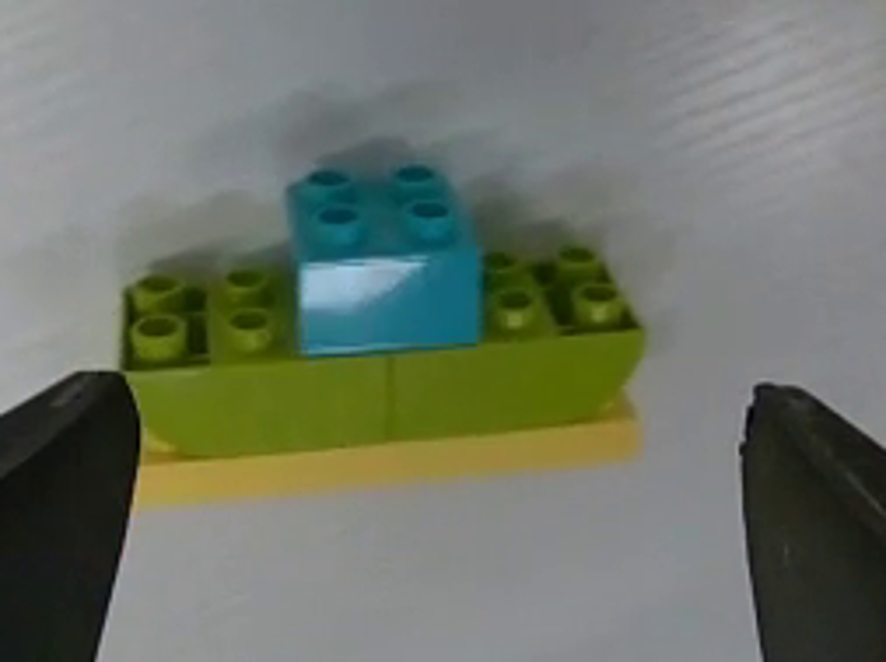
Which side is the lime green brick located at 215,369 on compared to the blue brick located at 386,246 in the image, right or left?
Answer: left
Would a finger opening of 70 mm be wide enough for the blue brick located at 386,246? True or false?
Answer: True.
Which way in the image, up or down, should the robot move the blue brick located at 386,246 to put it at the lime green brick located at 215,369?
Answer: down
